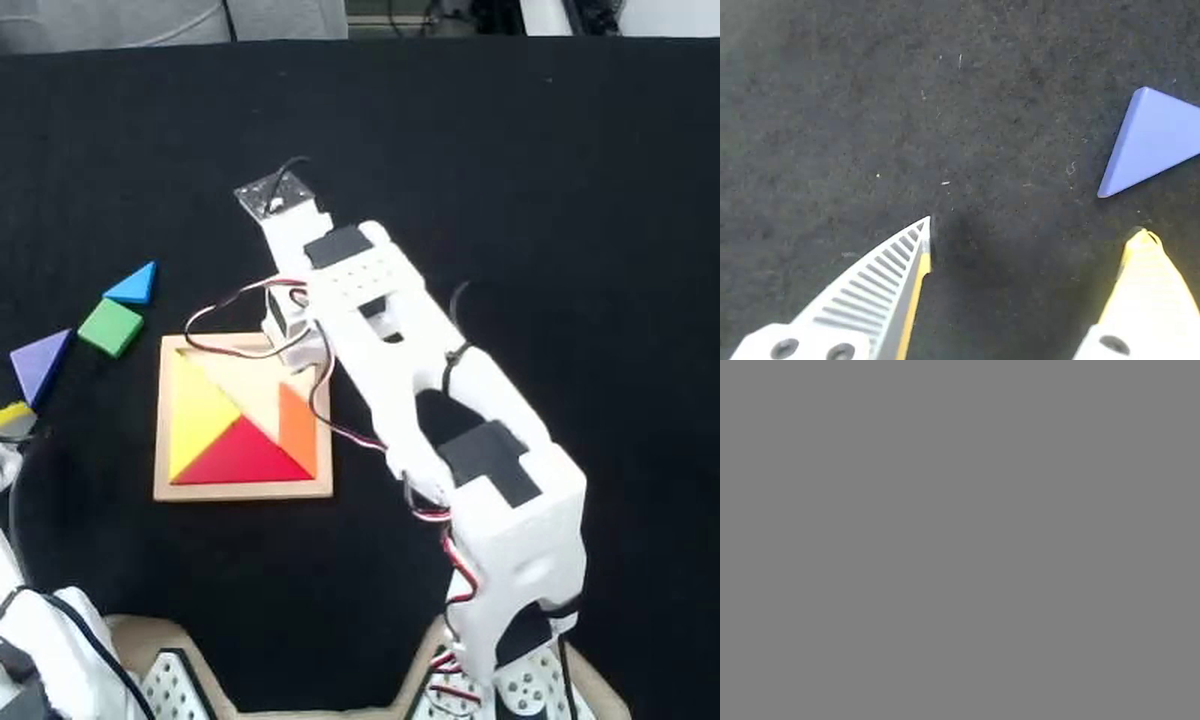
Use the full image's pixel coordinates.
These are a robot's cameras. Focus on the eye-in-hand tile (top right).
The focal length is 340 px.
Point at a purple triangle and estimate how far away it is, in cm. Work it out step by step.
Position in the image: (1151, 138)
Edges: (1116, 139), (1179, 162)
Size in the image = √((1179 − 1116)² + (162 − 139)²) = 67 px
Real size ≈ 2.6 cm
Depth = focal length × real size ÷ size in the image = 340 × 2.6 ÷ 67 = 13.2 cm
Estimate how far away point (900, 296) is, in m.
0.092
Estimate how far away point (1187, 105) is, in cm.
13.8
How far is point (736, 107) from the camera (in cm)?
13.8
